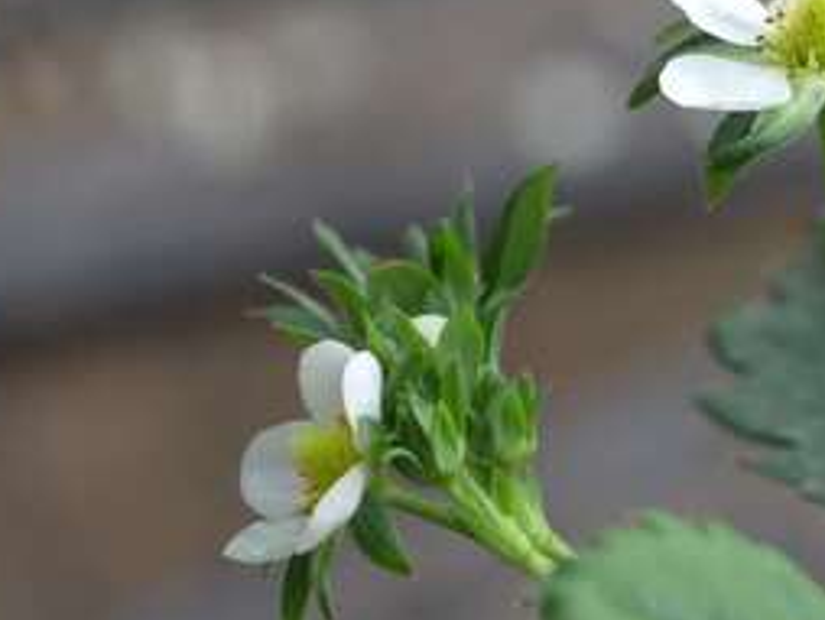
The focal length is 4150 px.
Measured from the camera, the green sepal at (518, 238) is 14.2 inches away.
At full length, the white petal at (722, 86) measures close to 0.5 inches.
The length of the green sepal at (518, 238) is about 0.6 inches.
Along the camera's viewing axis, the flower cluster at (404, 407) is 13.7 inches out.
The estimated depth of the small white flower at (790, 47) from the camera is 14.4 inches.
